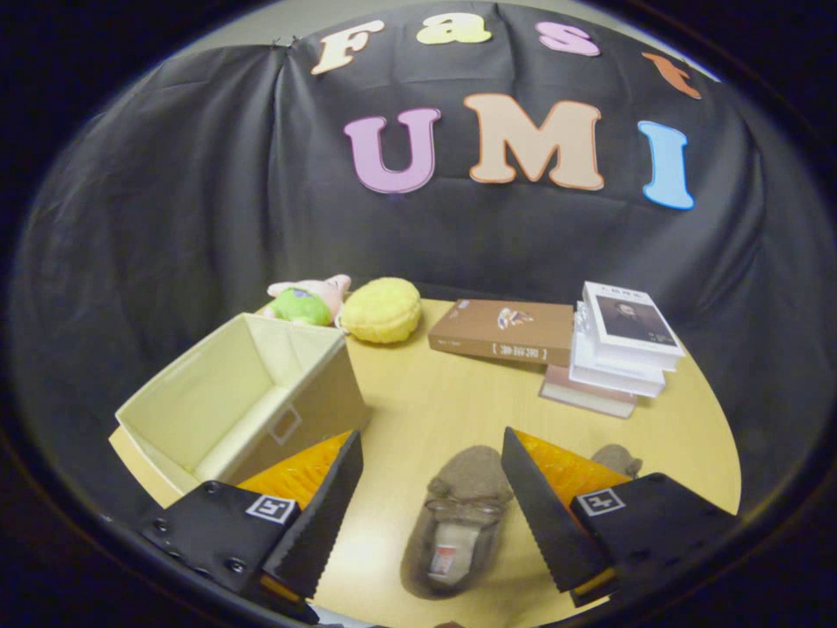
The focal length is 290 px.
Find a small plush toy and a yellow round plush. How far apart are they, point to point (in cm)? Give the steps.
Small plush toy: pixel (306, 299), depth ≈ 56.1 cm
Yellow round plush: pixel (379, 317), depth ≈ 51.3 cm
Offset across the image ≈ 17.7 cm
Depth offset = 56.1 - 51.3 = 4.8 cm
Straight-line distance = √(offset across the image² + depth offset²) = √(17.7² + 4.8²) = 18.3 cm
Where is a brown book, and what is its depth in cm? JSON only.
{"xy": [511, 330], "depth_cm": 49.2}
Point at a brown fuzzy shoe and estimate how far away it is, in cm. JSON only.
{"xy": [612, 456], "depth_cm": 25.8}
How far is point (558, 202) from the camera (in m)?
0.632
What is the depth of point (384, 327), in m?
0.517
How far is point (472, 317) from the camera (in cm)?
55.5
